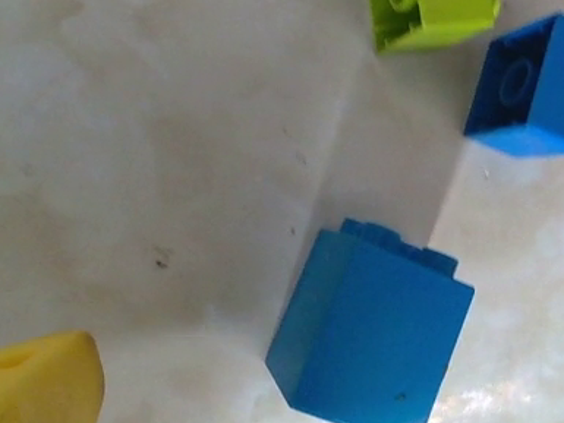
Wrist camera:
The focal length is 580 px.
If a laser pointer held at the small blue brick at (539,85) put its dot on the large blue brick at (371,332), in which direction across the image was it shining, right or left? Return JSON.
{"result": "left"}
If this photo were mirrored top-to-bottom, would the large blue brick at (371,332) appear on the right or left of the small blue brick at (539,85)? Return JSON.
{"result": "left"}
